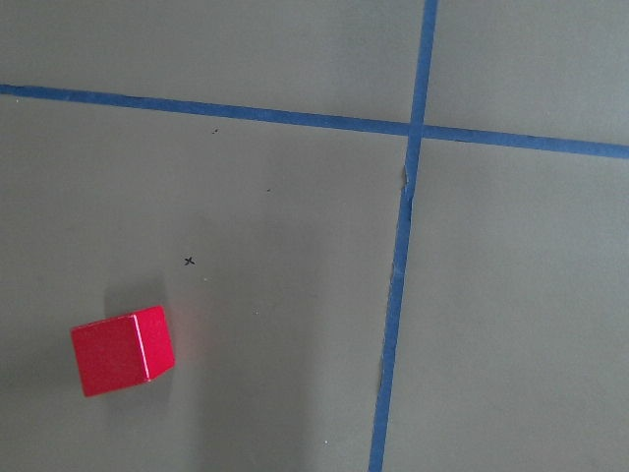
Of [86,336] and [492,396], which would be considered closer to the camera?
[86,336]

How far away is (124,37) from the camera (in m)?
0.373

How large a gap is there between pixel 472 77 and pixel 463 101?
0.067ft

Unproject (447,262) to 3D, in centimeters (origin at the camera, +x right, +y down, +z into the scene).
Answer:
(10.1, 2.1, 34.7)

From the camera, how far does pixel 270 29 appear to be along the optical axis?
1.195 ft

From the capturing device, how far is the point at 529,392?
1.112 feet

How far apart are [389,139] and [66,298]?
0.945 ft

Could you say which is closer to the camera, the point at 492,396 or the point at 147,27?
the point at 492,396

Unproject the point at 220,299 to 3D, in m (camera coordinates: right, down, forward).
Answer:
(-0.075, 0.051, 0.358)

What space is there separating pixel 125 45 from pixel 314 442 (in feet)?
1.153

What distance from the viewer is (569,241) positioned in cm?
34.2

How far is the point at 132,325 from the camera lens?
31.0cm

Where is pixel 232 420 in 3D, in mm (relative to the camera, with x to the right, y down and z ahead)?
(-65, 144, 353)

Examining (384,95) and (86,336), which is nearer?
(86,336)

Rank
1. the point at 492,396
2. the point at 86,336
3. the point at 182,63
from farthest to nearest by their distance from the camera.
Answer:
the point at 182,63 → the point at 492,396 → the point at 86,336

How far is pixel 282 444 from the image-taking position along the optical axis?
0.349 metres

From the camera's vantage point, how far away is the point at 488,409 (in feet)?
1.117

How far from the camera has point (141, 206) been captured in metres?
0.365

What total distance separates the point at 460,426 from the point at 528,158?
0.685ft

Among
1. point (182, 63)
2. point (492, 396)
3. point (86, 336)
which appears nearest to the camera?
point (86, 336)

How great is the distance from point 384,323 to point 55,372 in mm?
266

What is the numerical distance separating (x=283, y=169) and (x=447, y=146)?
12.9 centimetres

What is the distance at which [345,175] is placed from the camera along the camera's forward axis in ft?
1.164
